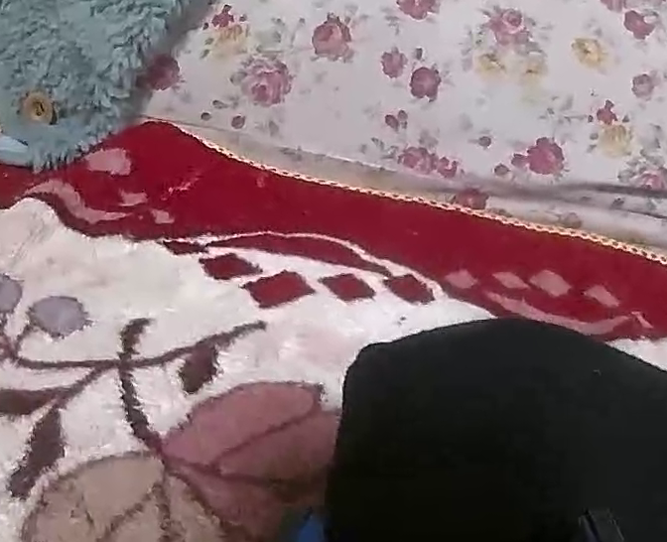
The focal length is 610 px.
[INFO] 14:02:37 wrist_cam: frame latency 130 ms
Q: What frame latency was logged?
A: 130 ms
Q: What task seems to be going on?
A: Possibly tidying or making a bed
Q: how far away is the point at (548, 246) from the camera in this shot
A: 371 millimetres.
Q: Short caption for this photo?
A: Patterned bedding with a dark object in front
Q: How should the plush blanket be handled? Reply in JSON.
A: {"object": "plush blanket", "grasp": "pinch a fold or edge", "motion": "lift slowly", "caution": "avoid snagging the fabric"}
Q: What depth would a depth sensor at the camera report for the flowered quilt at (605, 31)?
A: 371 millimetres.
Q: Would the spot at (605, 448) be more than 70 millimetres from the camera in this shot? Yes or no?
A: Yes.
